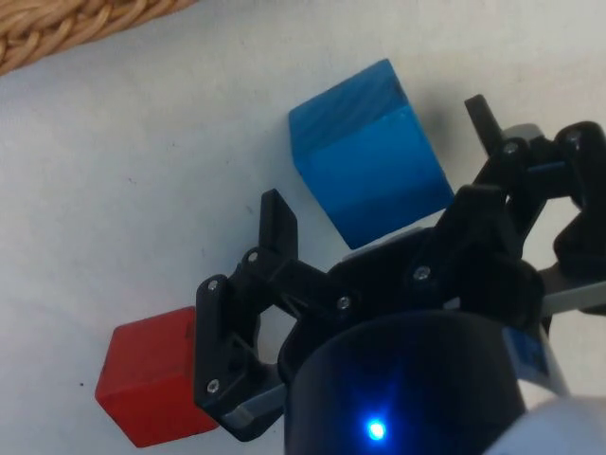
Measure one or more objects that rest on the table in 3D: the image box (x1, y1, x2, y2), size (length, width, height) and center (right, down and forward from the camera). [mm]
blue cube: [289, 60, 453, 248], [47, 46, 56], [26, -32, 239] mm

